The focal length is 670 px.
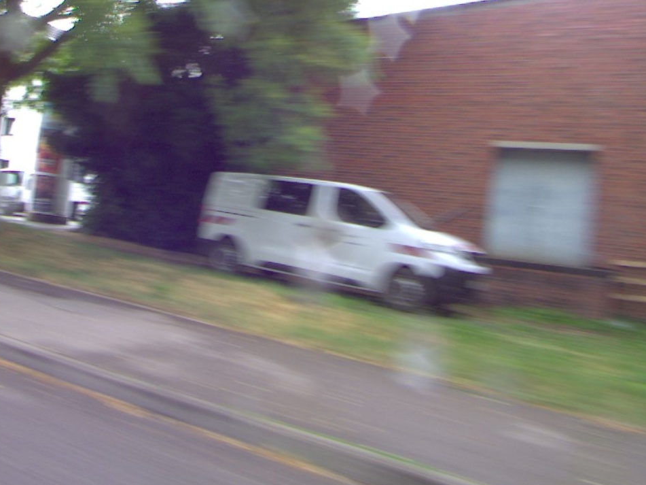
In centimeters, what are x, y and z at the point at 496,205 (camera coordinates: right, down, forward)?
(341, -75, 1443)

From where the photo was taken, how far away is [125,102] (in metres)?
16.3

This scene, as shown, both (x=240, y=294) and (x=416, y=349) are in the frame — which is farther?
(x=240, y=294)

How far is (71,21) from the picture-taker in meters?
7.00

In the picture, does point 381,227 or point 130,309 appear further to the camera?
point 381,227

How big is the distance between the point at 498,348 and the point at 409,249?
8.21ft

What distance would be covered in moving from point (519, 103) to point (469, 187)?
6.06 ft

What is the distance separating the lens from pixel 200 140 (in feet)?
50.7

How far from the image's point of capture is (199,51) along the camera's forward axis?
14845 mm

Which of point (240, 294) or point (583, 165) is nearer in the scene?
point (240, 294)

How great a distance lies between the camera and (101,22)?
23.3 feet

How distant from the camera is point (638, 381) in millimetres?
7831

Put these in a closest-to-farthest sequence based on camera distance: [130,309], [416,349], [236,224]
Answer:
[416,349], [130,309], [236,224]

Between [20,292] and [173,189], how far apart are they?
317 inches

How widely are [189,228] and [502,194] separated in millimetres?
6972

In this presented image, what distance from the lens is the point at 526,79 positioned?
14.0 meters

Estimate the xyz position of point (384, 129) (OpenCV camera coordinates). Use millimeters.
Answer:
(1283, -2370, 14915)

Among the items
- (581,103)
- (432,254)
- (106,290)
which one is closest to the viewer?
(106,290)

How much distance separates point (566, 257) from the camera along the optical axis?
1397 centimetres

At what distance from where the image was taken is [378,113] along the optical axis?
15.0 metres

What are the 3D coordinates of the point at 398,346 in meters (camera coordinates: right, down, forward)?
(0.83, 1.15, 8.18)

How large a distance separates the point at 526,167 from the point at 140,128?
28.1 feet

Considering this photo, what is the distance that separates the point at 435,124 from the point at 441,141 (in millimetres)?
370
